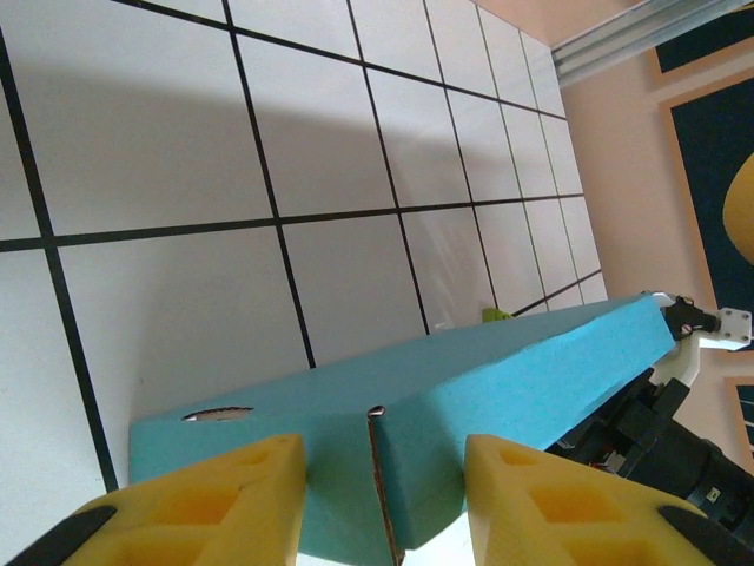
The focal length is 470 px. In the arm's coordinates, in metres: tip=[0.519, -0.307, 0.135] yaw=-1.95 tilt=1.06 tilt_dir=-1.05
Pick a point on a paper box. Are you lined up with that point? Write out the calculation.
Paper box: pixel (385, 418)
Going straight down, the gripper lands at: (381, 455)
Error right in the picture ≈ -0.008 m
Error up in the picture ≈ 0.007 m
Picture right, in the arm's axes = (cos(yaw), sin(yaw)) = (cos(-1.95), sin(-1.95)) = (-0.370, -0.929)
Picture up, in the arm's axes = (-sin(yaw), cos(yaw)) = (0.929, -0.370)
Move = error right × picture right + error up × picture up = -0.008 × (-0.370, -0.929) + 0.007 × (0.929, -0.370) = (0.009, 0.005) m
New position = tip + move = (0.519, -0.307) + (0.009, 0.005) = (0.528, -0.302) m
Length of the move = √(0.009² + 0.005²) = 0.010 m
Lined up (within 0.02 m)? 0.010 < 0.02, so yes
